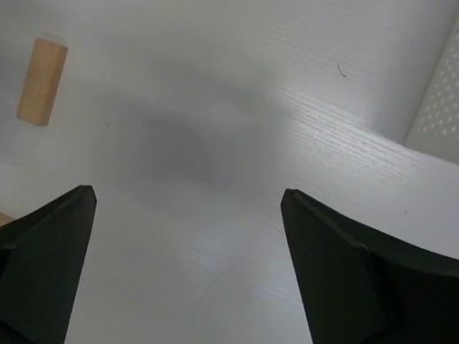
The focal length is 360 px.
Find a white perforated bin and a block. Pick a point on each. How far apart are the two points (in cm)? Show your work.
White perforated bin: at (442, 133), depth: about 23.0 cm
Block: at (47, 58), depth: about 31.2 cm
Offset across the image: about 29.8 cm
Depth offset = 31.2 - 23.0 = 8.2 cm
Distance = sqrt(offset across the image^2 + depth offset^2) = sqrt(29.8^2 + 8.2^2) = 30.9 cm
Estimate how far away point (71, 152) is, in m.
0.331
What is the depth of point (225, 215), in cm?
31.3
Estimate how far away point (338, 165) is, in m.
0.291
